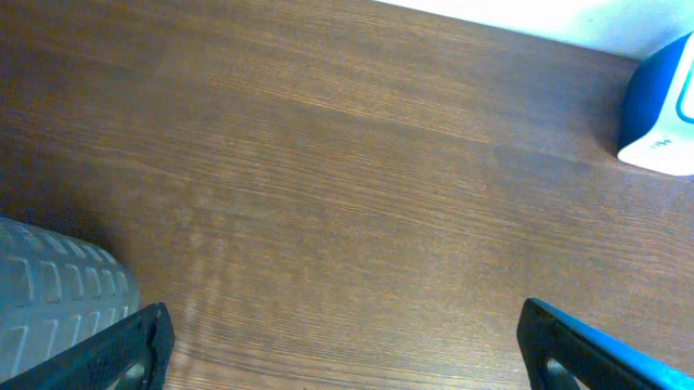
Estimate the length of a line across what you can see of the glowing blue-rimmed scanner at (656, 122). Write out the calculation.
Actual span ≈ 12.6 cm
Endpoints: (656, 53), (656, 170)
Apparent span = 170 - 53 = 117 px
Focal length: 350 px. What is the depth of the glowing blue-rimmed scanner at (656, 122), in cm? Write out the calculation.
Distance from the camera = focal length · actual span / apparent span = 350 · 12.6 / 117 = 37.7 cm
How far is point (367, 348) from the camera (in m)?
0.330
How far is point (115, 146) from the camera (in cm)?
35.4
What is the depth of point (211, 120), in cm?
36.9
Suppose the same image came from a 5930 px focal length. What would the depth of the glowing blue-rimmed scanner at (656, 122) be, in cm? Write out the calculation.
Distance from the camera = focal length · actual span / apparent span = 5930 · 12.6 / 117 = 638.6 cm
